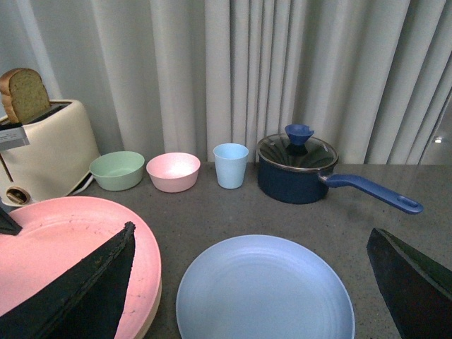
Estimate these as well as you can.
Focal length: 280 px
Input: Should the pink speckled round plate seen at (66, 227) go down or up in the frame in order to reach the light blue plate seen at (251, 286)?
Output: Down
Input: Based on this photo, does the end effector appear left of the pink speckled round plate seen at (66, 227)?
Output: No
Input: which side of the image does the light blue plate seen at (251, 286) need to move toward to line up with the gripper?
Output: Left
